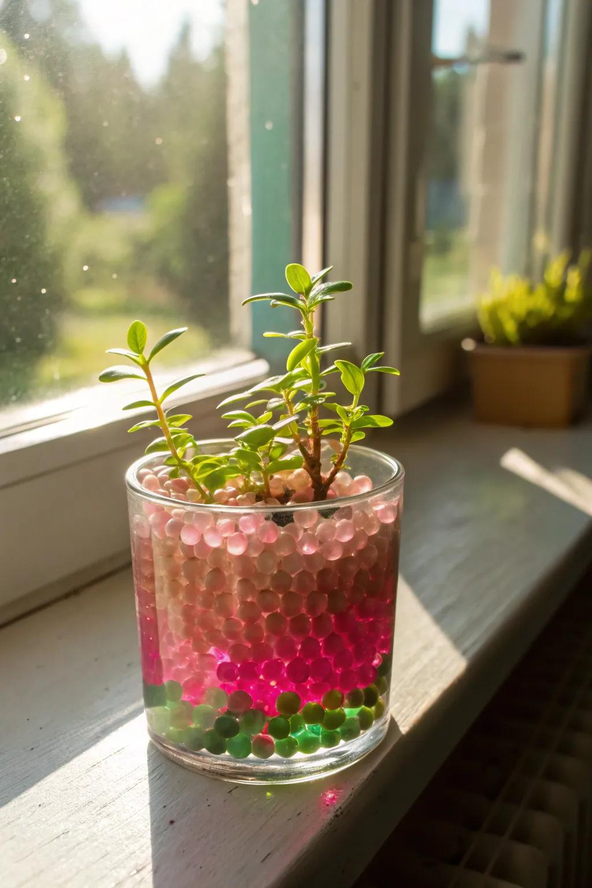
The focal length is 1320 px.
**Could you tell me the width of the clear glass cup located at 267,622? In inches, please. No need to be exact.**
3in

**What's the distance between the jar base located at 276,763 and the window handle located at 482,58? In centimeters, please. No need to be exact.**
59cm

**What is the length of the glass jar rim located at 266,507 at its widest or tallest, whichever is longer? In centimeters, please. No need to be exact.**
9cm

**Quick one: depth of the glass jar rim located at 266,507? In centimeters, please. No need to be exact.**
40cm

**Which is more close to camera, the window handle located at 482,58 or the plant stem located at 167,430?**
the plant stem

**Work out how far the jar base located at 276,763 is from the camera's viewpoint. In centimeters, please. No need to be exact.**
42cm

